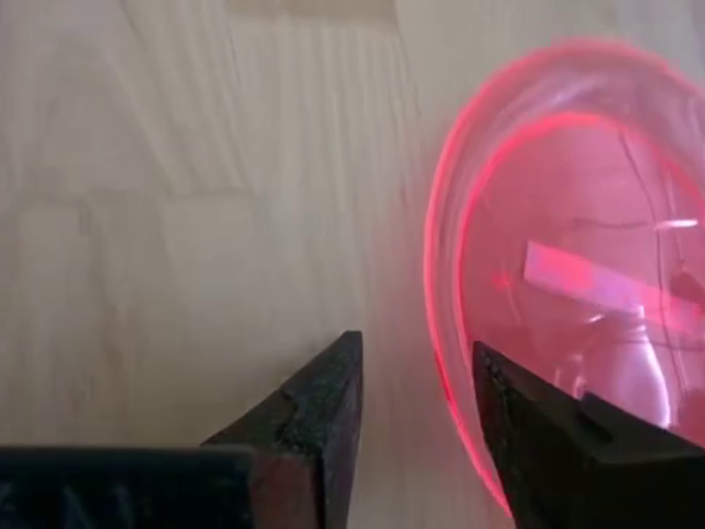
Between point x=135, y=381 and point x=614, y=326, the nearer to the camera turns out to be point x=135, y=381.
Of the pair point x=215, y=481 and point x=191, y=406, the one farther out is point x=191, y=406.
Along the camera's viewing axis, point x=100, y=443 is 9.1 cm out.
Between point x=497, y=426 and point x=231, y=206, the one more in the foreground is point x=497, y=426.
